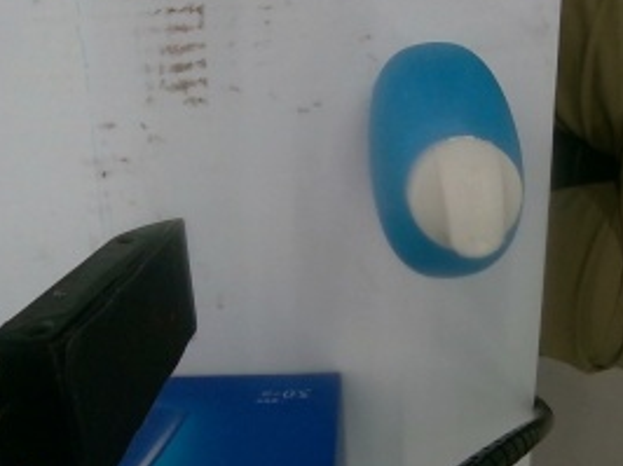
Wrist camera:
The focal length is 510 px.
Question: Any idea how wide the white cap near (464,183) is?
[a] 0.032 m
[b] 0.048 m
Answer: [a]

